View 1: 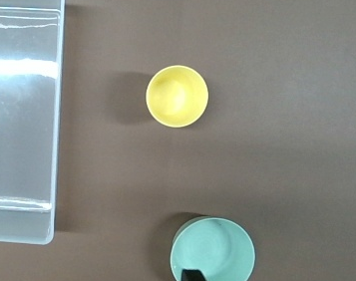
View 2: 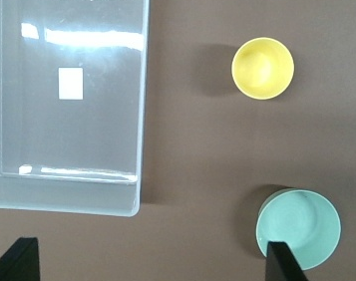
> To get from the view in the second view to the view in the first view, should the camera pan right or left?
right
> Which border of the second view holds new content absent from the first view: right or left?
left
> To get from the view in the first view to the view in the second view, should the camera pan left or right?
left
